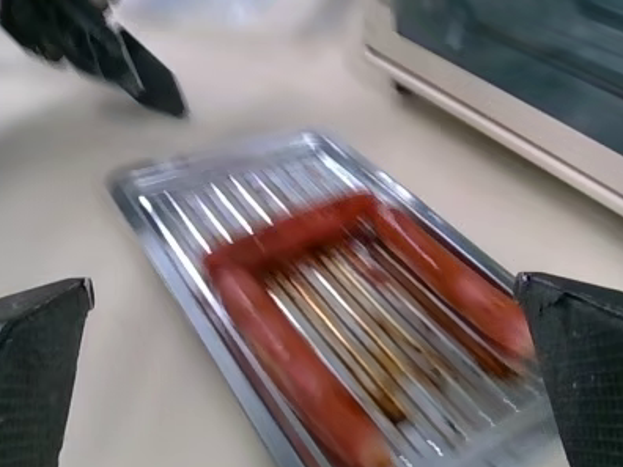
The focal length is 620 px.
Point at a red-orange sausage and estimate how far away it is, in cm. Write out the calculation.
Pixel: (291, 236)
Edges: (283, 217), (300, 256)
Span in pixels = √((300 - 283)² + (256 - 217)²) = 43 px
Real span ≈ 2.0 cm
Depth = focal length × real span / span in pixels = 620 × 2.0 / 43 = 28.8 cm
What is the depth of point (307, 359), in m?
0.231
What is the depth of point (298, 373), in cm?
22.7
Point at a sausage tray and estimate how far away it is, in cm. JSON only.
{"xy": [472, 426], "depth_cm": 22.4}
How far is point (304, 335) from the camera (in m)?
0.253
